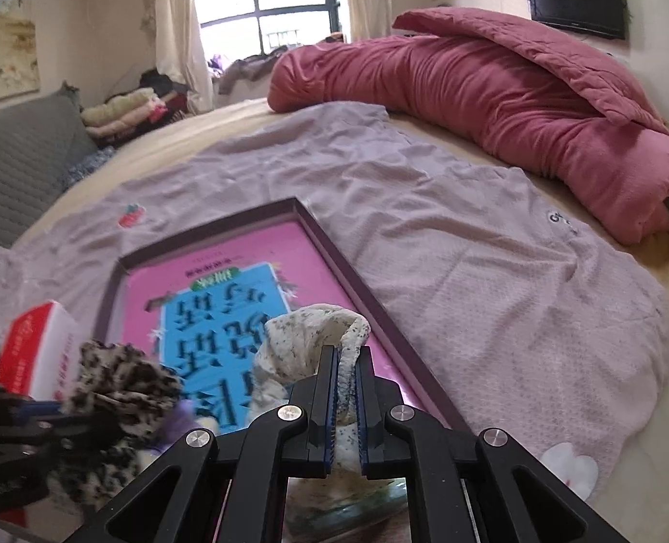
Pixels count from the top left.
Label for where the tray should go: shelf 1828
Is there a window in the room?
Yes, there is.
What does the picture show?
A black gripper holds a pale, speckled piece of fabric above a tray on a bed, with a bundled pink quilt and a window behind.
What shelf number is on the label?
The label gives shelf 1828.
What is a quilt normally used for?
It is used to keep a person warm in bed.
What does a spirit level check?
It checks whether a surface is perfectly horizontal or vertical.
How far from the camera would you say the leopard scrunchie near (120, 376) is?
4.8 in
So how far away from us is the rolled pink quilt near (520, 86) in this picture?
13.8 in
